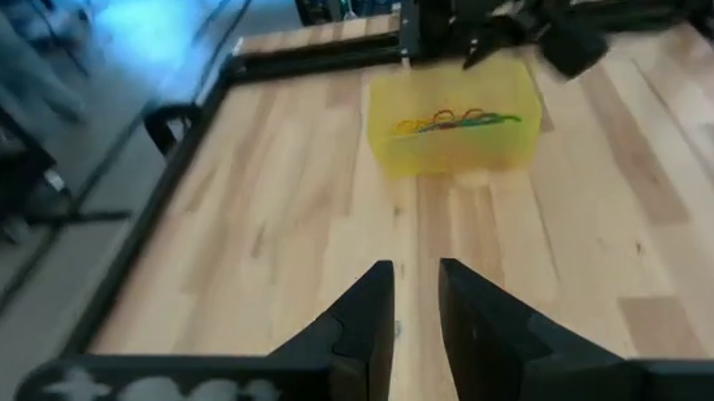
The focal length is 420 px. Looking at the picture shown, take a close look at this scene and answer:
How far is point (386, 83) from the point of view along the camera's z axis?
52.9 cm

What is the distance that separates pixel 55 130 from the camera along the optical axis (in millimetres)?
2651

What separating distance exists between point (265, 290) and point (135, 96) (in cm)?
275.6

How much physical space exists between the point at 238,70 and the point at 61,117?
2595 mm

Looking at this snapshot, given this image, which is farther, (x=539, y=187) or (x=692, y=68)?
(x=692, y=68)

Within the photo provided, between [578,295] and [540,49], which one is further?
[578,295]

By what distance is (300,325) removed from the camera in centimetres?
39.1

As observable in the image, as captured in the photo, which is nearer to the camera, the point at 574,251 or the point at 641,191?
the point at 574,251

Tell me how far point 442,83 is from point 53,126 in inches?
115.50

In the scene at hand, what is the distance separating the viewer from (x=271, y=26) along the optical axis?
120.61 inches

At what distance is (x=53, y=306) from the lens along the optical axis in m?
1.63

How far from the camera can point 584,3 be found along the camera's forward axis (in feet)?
2.15

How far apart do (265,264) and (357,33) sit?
0.52 meters

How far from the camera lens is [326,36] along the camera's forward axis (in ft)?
2.64

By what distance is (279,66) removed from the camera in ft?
2.42

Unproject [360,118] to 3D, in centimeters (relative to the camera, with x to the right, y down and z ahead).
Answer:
(0.5, -11.6, 59.9)

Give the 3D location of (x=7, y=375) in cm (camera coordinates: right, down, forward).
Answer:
(-117.3, 59.0, 146.3)

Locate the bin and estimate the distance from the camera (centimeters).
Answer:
(456, 131), 43.4 centimeters
